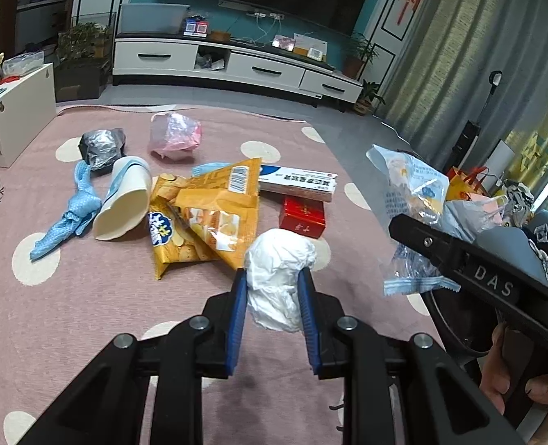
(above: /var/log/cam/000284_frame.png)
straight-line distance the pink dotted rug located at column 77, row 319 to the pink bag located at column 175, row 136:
10.1 in
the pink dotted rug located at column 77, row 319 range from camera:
6.5 in
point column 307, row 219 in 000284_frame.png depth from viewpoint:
12.3 in
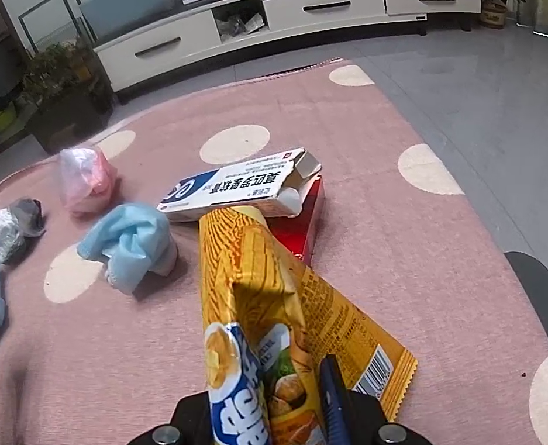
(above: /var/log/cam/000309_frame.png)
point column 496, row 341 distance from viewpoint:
6.5 in
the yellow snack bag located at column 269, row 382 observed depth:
3.6 in
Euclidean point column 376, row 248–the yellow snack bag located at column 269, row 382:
6.1 in
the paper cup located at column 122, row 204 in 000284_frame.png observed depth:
8.0 in
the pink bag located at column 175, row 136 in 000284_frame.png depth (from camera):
12.3 in
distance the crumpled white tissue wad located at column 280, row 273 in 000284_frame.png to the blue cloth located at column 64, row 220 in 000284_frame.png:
9.7 in
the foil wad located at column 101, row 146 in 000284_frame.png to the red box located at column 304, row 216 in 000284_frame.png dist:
11.2 in
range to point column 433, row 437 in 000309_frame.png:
5.5 in
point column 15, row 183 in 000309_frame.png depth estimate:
18.3 in
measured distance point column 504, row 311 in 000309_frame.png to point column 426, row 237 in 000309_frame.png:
2.9 in
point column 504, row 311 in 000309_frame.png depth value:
6.9 in
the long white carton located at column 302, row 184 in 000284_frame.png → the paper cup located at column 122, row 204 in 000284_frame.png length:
8.2 in
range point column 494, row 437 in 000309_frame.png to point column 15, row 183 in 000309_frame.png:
25.4 in
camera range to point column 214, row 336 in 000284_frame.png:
2.8 in
